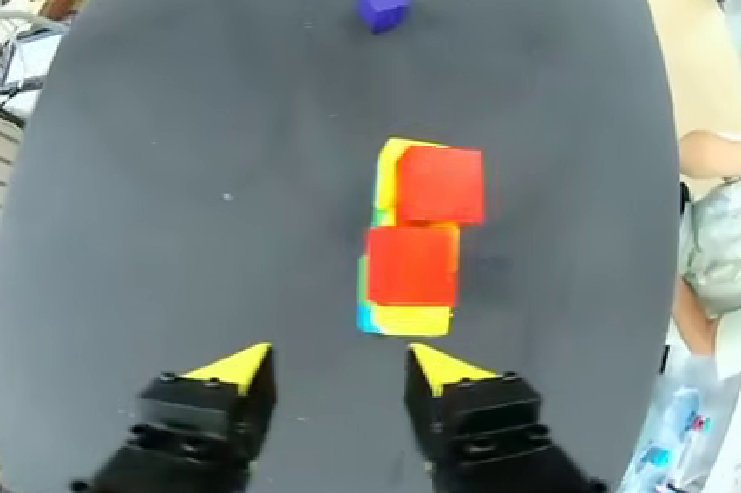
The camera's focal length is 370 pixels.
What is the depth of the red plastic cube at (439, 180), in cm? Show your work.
Actual size ≈ 2.8 cm
Edges: (439, 148), (439, 221)
Size in pixels = 221 − 148 = 73 px
Depth = focal length × actual size / size in pixels = 370 × 2.8 / 73 = 14.2 cm
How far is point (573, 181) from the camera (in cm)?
27.4
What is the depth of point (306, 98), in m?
0.257
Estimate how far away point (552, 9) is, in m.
0.301
